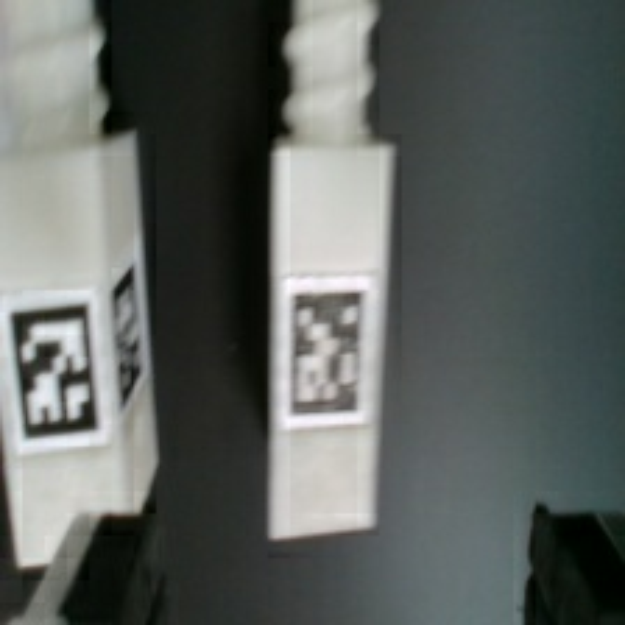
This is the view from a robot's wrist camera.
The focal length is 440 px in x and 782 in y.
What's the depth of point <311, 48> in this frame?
It's roughly 12.5 cm from the lens.
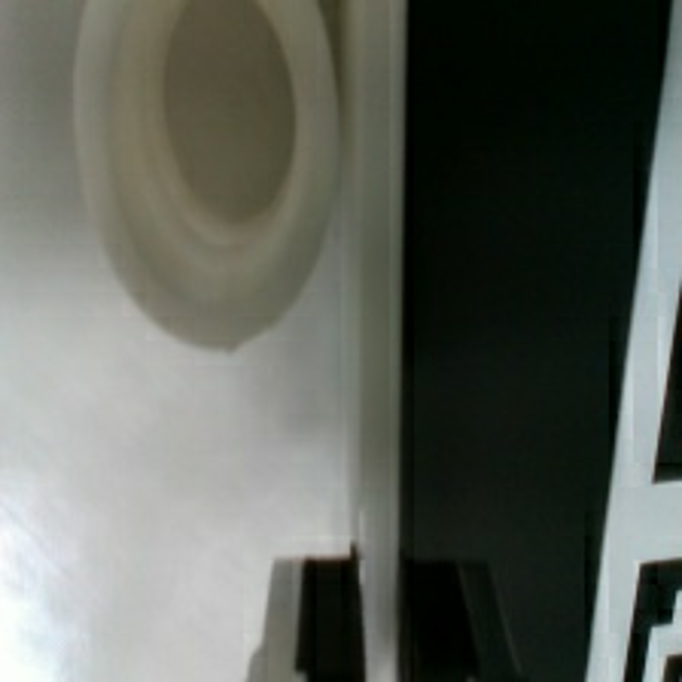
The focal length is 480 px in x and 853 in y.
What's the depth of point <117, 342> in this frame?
It's roughly 10.1 cm from the lens.
